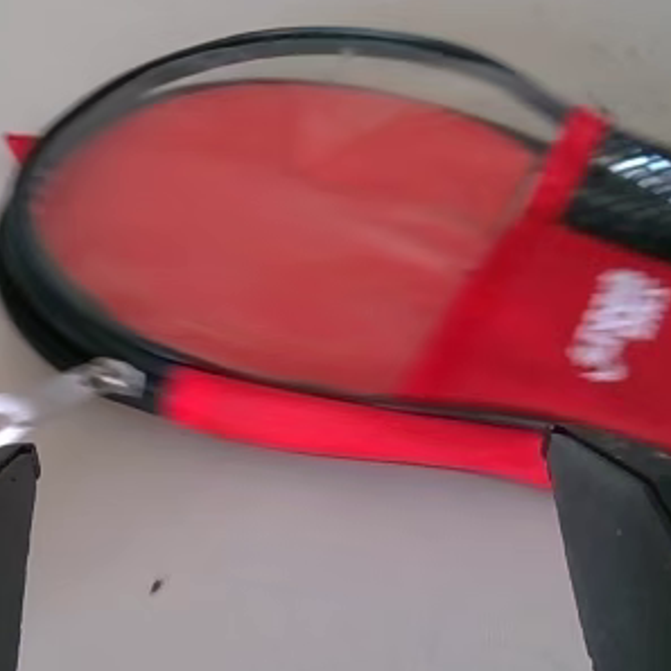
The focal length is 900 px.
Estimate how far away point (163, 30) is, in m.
0.397
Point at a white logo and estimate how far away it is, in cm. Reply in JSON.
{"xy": [629, 303], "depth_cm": 24.6}
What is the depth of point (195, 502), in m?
0.233
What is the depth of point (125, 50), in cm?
38.4
